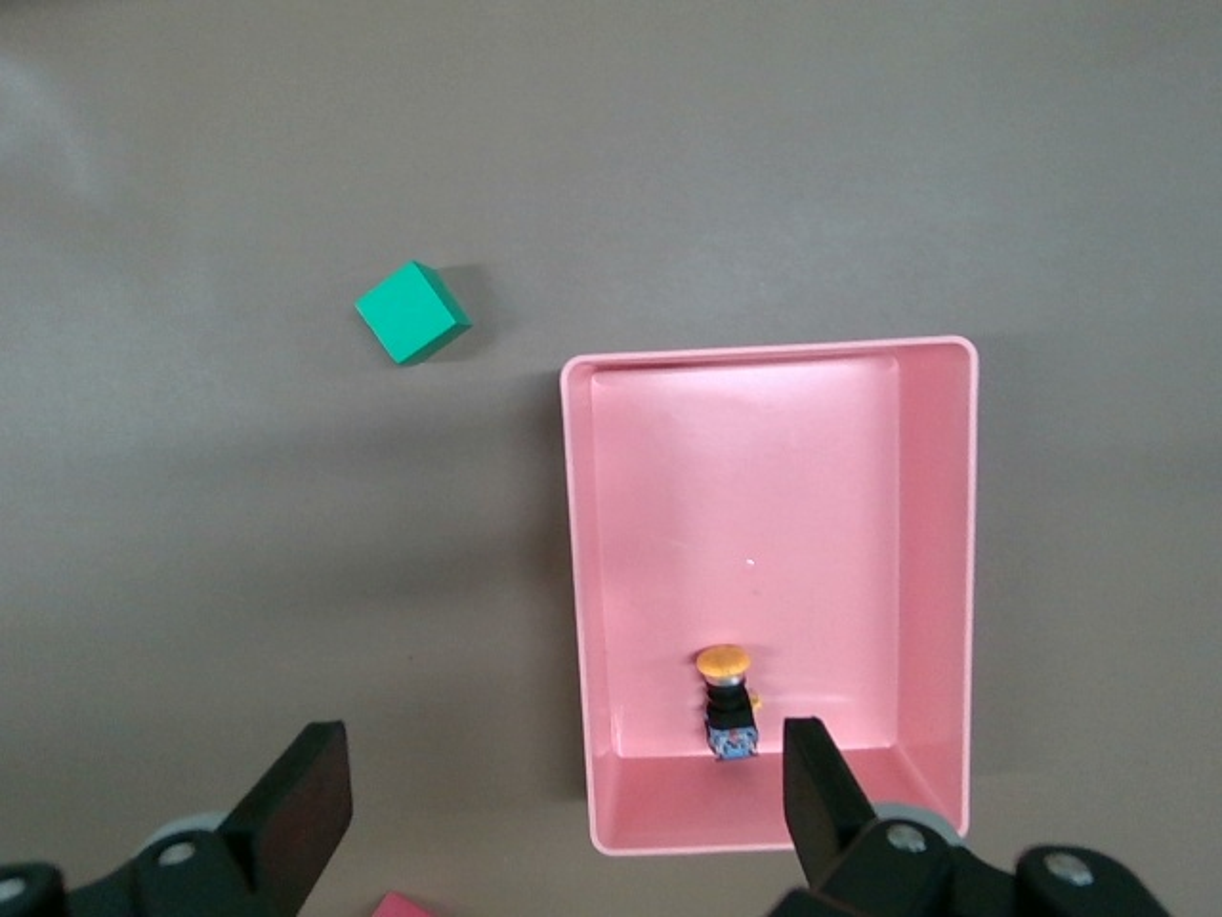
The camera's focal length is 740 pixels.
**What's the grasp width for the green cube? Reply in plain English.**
Roughly 0.055m.

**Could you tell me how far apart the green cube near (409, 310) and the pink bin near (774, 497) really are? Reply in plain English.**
They're about 0.284m apart.

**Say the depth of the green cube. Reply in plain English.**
Looks like 0.480m.

